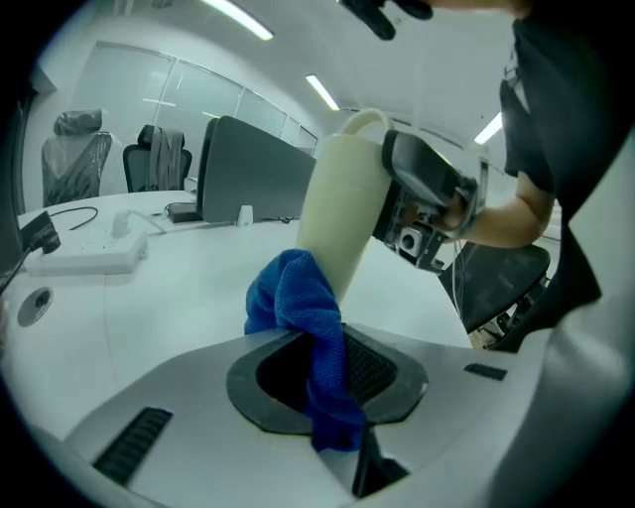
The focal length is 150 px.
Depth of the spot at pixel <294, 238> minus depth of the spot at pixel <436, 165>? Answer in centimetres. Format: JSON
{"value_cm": 33.6}
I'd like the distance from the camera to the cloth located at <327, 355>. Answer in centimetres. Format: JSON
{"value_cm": 6.6}
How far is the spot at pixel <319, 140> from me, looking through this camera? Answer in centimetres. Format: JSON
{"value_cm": 360.0}
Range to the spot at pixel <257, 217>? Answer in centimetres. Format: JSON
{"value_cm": 41.8}
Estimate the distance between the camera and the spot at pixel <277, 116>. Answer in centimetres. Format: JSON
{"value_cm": 225.3}
